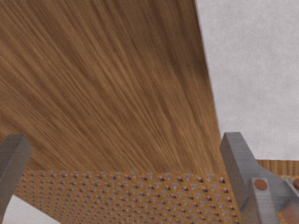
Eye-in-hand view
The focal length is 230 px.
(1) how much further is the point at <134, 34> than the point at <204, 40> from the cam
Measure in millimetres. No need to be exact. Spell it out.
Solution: Eighty-nine millimetres
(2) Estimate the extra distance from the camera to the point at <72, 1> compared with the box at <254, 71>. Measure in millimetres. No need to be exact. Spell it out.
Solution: Seventy-six millimetres
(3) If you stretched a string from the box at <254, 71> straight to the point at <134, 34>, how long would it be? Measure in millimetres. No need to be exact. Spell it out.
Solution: One hundred nine millimetres
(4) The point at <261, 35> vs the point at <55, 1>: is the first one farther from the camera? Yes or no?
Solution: No
